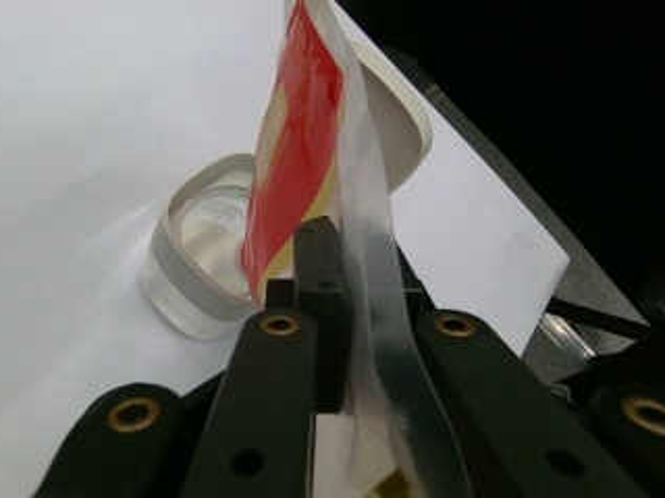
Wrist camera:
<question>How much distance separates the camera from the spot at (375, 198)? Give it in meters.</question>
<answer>0.09</answer>
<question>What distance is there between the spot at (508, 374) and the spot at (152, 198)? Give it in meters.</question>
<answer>0.29</answer>
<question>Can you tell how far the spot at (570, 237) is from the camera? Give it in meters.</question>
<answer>1.38</answer>
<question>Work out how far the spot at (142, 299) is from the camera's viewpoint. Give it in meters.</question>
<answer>0.28</answer>
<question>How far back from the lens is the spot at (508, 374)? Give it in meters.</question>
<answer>0.07</answer>
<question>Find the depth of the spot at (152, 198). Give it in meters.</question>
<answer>0.31</answer>
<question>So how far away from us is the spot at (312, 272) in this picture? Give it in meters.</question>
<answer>0.09</answer>
